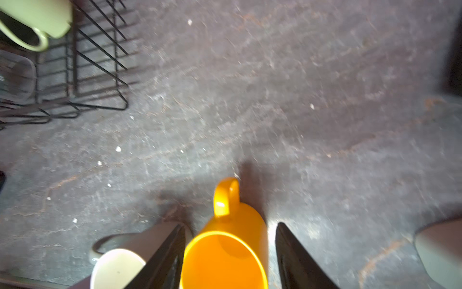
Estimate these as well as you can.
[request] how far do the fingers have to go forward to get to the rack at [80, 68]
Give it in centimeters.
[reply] Something like 28.6 centimeters.
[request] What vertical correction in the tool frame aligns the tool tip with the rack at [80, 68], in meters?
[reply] Move the gripper 0.065 meters up.
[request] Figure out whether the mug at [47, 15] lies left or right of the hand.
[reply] The mug at [47, 15]? left.
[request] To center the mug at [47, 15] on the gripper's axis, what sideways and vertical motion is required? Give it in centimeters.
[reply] It's 30.9 centimeters left and 14.4 centimeters up.
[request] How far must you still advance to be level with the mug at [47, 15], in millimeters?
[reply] 267 millimeters more.
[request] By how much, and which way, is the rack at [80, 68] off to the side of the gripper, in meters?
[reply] It comes to 0.299 meters left.
